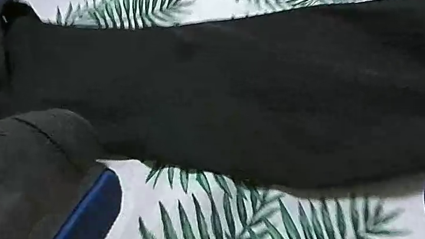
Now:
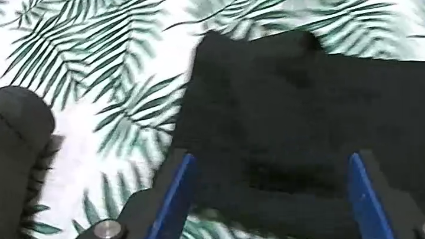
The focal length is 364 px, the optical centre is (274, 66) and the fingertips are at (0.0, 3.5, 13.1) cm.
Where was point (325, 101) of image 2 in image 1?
[370, 138]
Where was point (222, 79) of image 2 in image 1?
[270, 116]
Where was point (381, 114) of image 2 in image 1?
[412, 150]
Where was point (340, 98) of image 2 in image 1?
[381, 135]
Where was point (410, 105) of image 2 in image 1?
out of view
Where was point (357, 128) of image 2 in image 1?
[391, 161]
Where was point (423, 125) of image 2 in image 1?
out of view
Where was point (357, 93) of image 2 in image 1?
[395, 131]
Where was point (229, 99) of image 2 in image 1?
[275, 135]
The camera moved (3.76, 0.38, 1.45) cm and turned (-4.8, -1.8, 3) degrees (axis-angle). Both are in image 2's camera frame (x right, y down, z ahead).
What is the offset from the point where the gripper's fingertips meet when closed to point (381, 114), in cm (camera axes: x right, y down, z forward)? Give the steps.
Same point in image 1: (412, 150)
Lens distortion: too large to triangulate
Depth ~ 18.3 cm
Right of the camera ~ 5.6 cm
Down from the camera ~ 2.5 cm
From the fingertips = (right, down, depth) - fingertips = (5.6, 2.5, 18.3) - (0.0, 3.5, 13.1) = (5.6, -1.0, 5.2) cm
If I closed now, would that point be between the fingertips? no
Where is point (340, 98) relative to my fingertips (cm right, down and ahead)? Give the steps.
Same point in image 1: (381, 135)
Lens distortion: too large to triangulate
Depth ~ 18.9 cm
Right of the camera = (x - centre x) * depth / focal length = (340 - 274) * 18.9 / 364 = 3.4 cm
Down from the camera = (y - centre y) * depth / focal length = (98 - 66) * 18.9 / 364 = 1.7 cm
From the fingertips = (right, down, depth) - fingertips = (3.4, 1.7, 18.9) - (0.0, 3.5, 13.1) = (3.4, -1.8, 5.8) cm
If I closed now, would that point be between the fingertips? no
